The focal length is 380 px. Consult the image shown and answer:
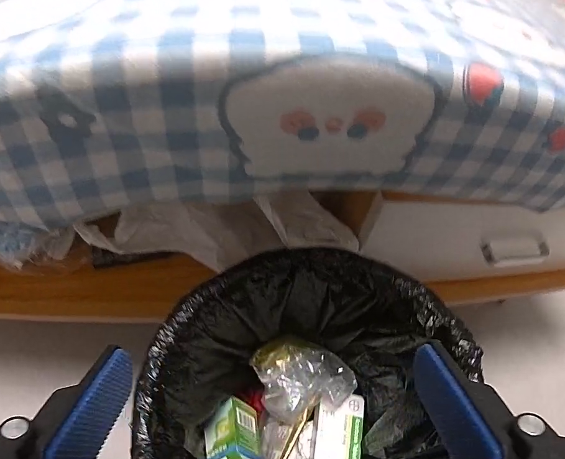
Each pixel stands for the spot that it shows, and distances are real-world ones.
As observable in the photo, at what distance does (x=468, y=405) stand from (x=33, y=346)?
61.2 centimetres

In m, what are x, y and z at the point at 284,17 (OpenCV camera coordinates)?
(0.002, -0.103, 0.165)

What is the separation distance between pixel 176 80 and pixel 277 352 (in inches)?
13.13

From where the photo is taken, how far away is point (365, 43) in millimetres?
157

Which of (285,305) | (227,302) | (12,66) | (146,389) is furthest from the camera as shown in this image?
(285,305)

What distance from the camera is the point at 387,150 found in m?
0.20

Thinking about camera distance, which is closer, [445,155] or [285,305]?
[445,155]

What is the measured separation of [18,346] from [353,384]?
1.658ft

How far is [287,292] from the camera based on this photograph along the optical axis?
34.7 cm

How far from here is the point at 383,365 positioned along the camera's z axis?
0.37m

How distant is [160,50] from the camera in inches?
5.58

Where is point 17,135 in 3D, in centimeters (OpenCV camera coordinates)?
(-13.0, -4.9, 15.2)

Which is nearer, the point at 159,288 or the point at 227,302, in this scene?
the point at 227,302

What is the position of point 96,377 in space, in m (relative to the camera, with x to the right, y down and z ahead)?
(-0.049, 0.038, 0.087)

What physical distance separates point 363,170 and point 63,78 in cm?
16.1

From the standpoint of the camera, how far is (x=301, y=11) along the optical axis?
17.1 cm

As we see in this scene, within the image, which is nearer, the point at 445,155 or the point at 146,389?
the point at 445,155

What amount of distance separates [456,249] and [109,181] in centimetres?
33.5

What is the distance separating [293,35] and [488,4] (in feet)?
0.72

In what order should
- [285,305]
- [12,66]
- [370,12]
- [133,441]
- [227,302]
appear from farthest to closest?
1. [285,305]
2. [227,302]
3. [133,441]
4. [370,12]
5. [12,66]

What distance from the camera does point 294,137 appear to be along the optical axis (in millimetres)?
184

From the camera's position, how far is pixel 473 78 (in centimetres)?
16.2

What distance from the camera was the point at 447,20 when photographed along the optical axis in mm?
196
